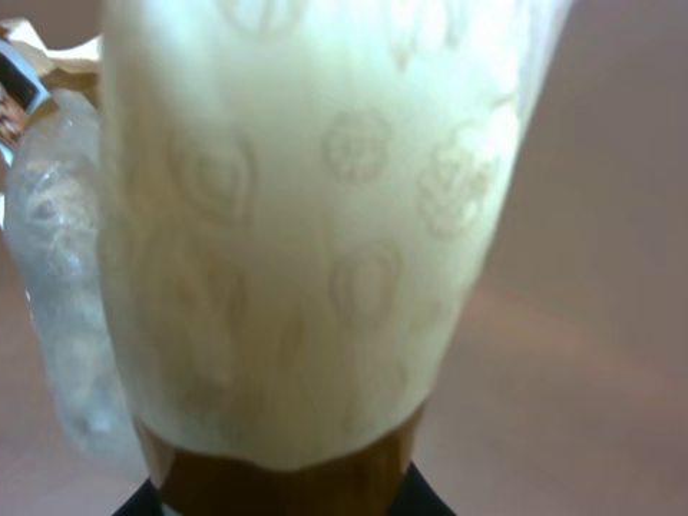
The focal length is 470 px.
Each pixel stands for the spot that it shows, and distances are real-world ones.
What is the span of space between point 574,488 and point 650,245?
0.712ft

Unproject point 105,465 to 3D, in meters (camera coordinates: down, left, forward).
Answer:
(0.140, 0.161, 0.298)

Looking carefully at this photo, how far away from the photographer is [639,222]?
42.0 cm

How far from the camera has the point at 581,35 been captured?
325 mm

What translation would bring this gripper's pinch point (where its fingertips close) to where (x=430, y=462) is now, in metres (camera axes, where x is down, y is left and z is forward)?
(0.125, -0.077, 0.277)

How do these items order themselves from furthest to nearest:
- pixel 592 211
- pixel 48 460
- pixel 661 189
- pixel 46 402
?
pixel 592 211 > pixel 661 189 > pixel 46 402 > pixel 48 460

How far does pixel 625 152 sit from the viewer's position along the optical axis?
37.8 centimetres

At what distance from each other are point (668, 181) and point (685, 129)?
4.6 cm

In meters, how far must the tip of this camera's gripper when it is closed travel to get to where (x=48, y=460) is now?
0.287

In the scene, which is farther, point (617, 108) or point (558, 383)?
point (558, 383)

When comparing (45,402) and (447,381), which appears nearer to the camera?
(45,402)

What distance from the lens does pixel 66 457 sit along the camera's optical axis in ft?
0.962

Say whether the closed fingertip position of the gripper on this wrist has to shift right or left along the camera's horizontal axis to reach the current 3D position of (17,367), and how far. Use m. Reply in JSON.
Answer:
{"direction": "left", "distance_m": 0.227}

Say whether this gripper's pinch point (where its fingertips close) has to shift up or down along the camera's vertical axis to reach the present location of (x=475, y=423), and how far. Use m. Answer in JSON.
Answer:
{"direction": "down", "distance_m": 0.104}

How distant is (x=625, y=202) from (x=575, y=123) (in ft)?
0.291

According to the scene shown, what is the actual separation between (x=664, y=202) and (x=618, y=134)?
3.08 inches

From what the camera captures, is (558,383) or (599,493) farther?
(558,383)

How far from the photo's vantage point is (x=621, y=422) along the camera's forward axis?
0.448 m

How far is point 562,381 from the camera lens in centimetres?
45.4

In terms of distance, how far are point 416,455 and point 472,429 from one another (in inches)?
2.27

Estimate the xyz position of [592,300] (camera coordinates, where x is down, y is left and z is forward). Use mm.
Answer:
(43, -253, 504)

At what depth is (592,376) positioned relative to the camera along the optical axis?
468mm

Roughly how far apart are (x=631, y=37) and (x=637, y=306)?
0.279m

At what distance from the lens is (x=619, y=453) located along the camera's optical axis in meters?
0.428

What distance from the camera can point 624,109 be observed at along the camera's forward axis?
0.355 metres

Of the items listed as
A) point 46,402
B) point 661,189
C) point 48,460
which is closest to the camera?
point 48,460

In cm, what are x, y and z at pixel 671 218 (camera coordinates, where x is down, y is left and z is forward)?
(-3.3, -26.8, 41.0)
